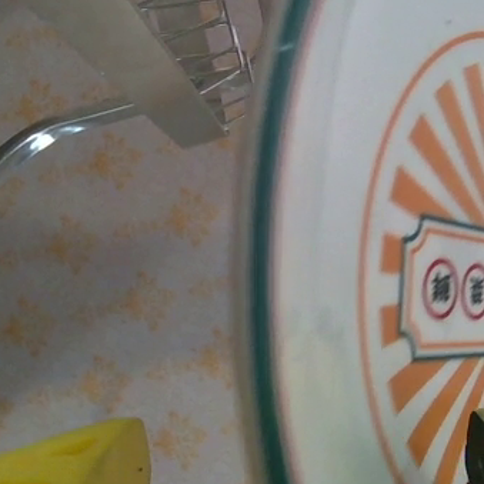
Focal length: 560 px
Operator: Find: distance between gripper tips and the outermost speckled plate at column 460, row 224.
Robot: 0.051 metres
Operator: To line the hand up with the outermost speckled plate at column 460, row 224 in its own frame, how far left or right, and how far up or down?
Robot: 0.029 metres right / 0.024 metres up
